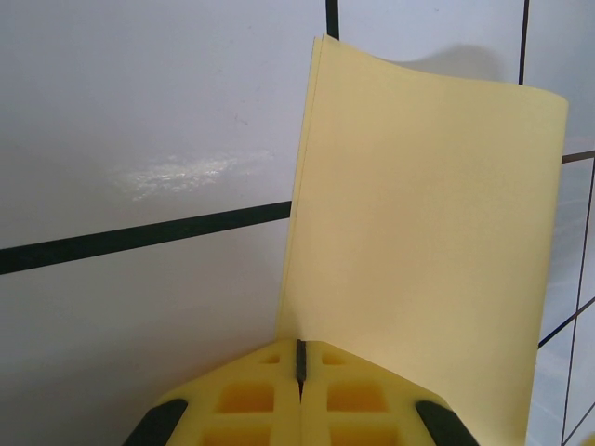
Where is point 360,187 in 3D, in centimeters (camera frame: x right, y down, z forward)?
(1.8, -1.0, 10.0)

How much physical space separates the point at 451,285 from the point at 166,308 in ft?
0.331

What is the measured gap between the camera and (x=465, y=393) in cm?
15.3

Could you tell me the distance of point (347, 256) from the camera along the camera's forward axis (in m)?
0.101

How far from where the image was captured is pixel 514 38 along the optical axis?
138mm

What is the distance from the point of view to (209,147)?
0.074 m

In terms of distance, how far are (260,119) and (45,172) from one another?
4.2 cm

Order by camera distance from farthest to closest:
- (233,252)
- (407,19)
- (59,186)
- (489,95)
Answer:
(489,95) → (407,19) → (233,252) → (59,186)

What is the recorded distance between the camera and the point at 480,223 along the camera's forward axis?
0.137 meters

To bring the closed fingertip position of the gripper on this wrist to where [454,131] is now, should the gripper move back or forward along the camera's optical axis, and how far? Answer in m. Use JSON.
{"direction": "forward", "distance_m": 0.026}

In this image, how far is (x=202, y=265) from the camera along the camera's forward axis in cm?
7.7

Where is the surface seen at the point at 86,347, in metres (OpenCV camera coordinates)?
(-0.038, 0.022, 0.066)

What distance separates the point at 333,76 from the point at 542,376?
0.220 metres

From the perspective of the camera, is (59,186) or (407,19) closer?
(59,186)

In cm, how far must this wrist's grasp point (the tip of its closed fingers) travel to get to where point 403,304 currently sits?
4.2

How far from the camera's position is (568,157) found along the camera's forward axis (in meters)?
0.186

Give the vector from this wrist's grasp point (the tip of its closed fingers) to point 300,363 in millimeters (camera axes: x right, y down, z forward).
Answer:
(0, -5, -16)

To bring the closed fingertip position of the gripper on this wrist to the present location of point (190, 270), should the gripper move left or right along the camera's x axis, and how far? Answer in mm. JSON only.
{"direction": "left", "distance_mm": 23}

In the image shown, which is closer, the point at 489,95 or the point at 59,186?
the point at 59,186

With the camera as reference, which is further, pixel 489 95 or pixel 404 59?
pixel 489 95

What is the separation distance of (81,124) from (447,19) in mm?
108

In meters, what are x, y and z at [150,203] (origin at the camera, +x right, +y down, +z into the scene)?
(-0.027, -0.004, 0.069)

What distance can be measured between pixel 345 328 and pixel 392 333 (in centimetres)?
2.2

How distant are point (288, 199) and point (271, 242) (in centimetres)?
1.1

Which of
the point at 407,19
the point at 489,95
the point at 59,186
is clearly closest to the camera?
the point at 59,186

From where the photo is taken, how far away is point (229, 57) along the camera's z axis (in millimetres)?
74

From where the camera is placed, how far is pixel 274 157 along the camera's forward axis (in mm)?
83
